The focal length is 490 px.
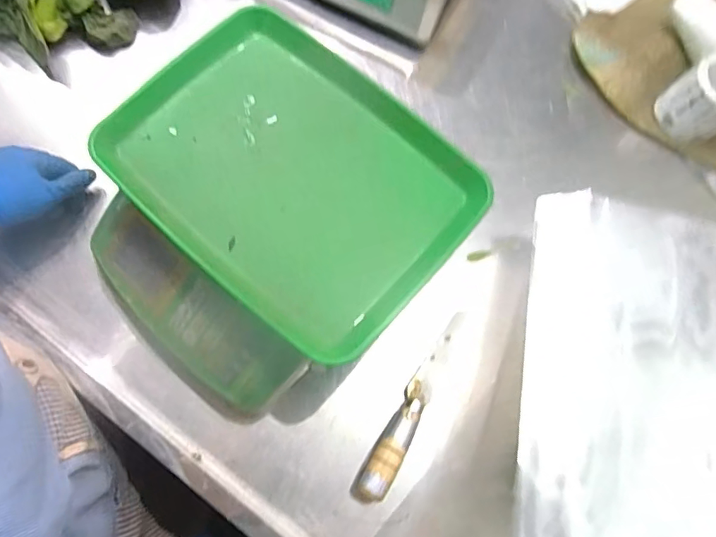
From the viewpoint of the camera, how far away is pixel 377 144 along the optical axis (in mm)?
443

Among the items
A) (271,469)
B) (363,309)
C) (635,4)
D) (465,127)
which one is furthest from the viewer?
(635,4)

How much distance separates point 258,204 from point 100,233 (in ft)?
0.532

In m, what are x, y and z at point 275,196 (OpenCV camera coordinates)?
(-0.072, -0.061, 0.420)

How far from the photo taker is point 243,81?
448mm

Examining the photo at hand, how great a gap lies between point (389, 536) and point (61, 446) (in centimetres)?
28.7

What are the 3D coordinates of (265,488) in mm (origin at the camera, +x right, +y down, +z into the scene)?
(-85, 200, 433)

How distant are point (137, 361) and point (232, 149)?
0.729 feet

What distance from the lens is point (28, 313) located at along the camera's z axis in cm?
45.5

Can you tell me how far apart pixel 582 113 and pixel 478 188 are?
0.844ft

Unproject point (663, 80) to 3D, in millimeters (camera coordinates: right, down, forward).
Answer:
(345, -213, 610)

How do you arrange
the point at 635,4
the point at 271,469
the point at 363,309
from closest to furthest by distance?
the point at 363,309
the point at 271,469
the point at 635,4

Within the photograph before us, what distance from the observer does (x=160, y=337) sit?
0.440 meters

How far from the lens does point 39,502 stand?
256mm

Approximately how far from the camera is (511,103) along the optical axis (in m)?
0.599

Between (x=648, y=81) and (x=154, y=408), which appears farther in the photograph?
(x=648, y=81)

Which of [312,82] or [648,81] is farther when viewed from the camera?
[648,81]

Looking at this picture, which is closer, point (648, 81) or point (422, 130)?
point (422, 130)

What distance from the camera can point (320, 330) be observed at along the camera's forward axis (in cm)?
38.1

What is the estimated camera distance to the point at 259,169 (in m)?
0.426

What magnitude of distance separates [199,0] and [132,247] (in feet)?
1.168

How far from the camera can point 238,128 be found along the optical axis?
0.433 metres

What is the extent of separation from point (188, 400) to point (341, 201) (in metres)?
0.235
